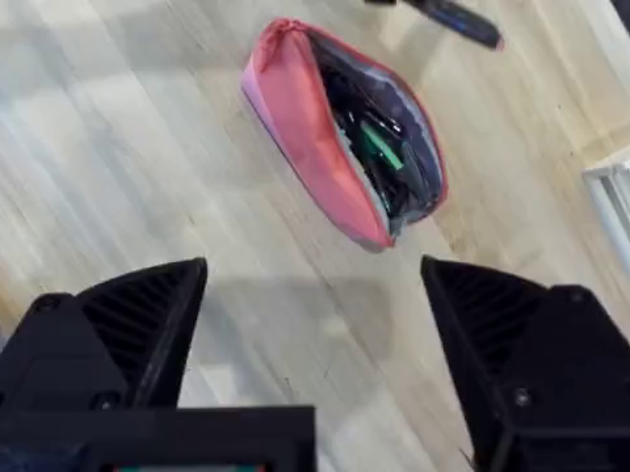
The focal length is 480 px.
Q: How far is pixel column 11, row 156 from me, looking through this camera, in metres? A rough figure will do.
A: 0.44 m.
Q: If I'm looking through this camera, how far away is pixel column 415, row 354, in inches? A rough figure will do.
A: 20 in.
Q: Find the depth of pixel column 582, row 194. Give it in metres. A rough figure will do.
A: 0.54 m.
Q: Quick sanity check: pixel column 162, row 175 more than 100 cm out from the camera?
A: No.
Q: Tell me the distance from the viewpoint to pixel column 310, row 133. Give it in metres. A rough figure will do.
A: 0.41 m.
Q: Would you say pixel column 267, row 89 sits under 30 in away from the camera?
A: Yes.
